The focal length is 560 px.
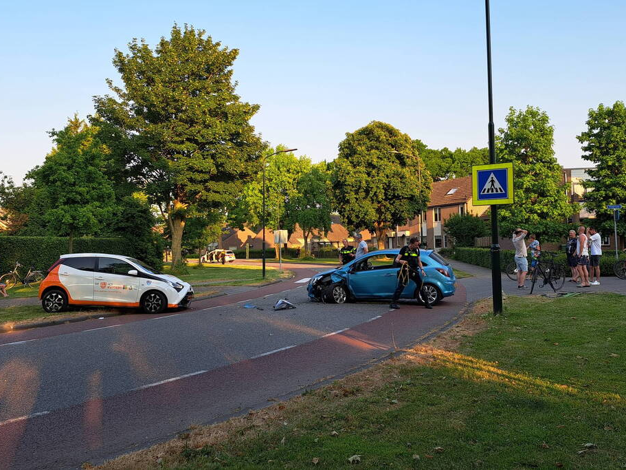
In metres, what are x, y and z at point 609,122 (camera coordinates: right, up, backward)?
(18.48, 7.03, -34.86)

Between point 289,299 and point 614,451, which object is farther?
point 289,299

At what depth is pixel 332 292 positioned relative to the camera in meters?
16.4

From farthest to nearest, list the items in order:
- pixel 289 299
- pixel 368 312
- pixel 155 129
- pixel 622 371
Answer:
pixel 155 129, pixel 289 299, pixel 368 312, pixel 622 371

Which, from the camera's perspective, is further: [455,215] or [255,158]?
[455,215]

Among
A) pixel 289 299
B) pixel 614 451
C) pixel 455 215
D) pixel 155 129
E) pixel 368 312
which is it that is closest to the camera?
pixel 614 451

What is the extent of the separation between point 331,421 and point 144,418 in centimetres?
203

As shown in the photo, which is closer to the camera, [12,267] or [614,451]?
[614,451]

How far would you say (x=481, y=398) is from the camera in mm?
5629

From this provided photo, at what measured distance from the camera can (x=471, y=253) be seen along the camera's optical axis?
4200 cm

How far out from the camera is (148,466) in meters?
4.26

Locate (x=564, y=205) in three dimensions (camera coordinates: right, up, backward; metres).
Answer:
(17.38, 2.04, -38.61)

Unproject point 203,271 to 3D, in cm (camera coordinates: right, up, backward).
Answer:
(-885, -293, -4488)

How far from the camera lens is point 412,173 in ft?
177

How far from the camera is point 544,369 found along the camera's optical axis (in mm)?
6765

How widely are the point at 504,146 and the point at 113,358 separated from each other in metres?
35.9

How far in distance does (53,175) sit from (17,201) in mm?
27681

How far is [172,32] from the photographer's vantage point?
119 feet

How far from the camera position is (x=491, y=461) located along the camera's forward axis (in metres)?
4.01

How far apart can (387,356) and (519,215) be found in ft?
108

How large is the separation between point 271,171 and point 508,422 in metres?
67.8

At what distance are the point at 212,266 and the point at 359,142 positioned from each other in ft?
63.5

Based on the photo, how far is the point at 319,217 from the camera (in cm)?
7106
